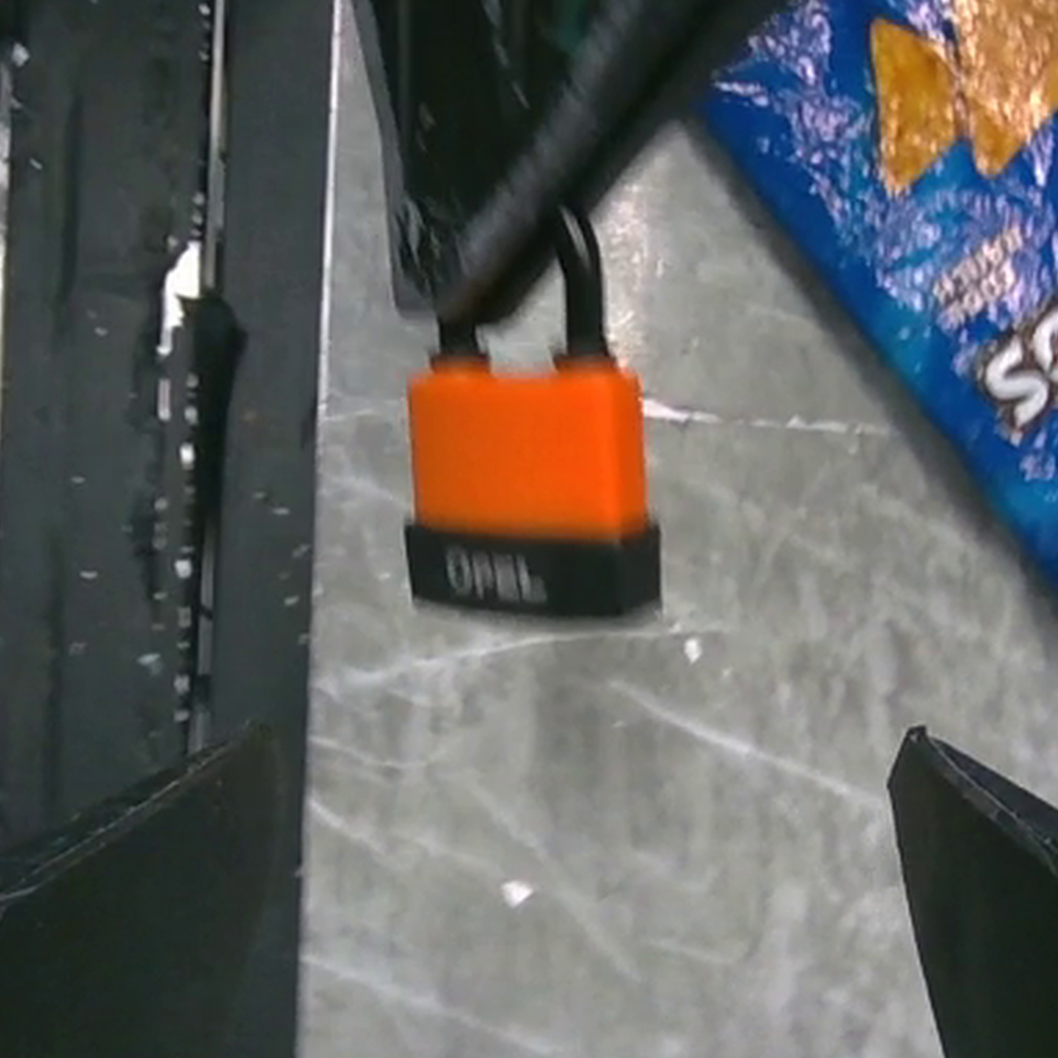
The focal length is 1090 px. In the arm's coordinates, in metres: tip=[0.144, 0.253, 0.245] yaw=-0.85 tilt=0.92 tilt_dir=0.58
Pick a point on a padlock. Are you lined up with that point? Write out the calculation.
Padlock: pixel (534, 523)
Going straight down, the gripper lands at: (490, 702)
Error right in the picture ≈ -0.004 m
Error up in the picture ≈ 0.036 m
Picture right, in the arm's axes = (cos(yaw), sin(yaw)) = (cos(-0.85), sin(-0.85)) = (0.660, -0.751)
Picture up, in the arm's axes = (-sin(yaw), cos(yaw)) = (0.751, 0.660)
Move = error right * picture right + error up * picture up = -0.004 * (0.660, -0.751) + 0.036 * (0.751, 0.660) = (0.024, 0.027) m
Goal = tip + move = (0.144, 0.253) + (0.024, 0.027) = (0.168, 0.280) m
Length of the move = sqrt(0.024^2 + 0.027^2) = 0.036 m
Lined up (within 0.02 m)? 0.036 >= 0.02, so no
